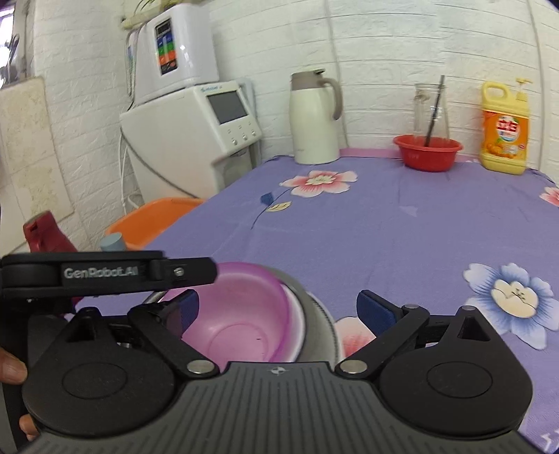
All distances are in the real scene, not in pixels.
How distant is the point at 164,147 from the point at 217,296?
700mm

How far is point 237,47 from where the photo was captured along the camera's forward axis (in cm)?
71.7

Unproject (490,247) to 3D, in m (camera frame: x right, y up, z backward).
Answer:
(0.282, -0.028, -0.262)

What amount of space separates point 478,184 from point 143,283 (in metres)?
0.601

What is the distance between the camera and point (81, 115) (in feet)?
2.229

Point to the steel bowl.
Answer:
[321, 325]

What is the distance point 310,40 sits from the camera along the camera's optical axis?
0.630 meters

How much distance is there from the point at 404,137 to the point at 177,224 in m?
0.604

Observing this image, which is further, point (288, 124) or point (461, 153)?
point (288, 124)

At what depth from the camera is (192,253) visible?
1.198 feet

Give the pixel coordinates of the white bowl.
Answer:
(297, 328)

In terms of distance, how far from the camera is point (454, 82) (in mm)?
519

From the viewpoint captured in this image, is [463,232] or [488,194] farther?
[488,194]

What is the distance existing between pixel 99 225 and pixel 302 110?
0.825m

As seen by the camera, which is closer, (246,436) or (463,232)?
(246,436)

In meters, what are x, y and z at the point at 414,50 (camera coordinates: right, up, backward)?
(0.376, 0.490, -0.525)

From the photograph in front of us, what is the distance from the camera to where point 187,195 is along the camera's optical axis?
2.637 ft

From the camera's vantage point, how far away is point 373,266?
283mm

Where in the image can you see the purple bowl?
[241,314]

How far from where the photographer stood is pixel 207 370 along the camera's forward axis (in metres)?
0.055
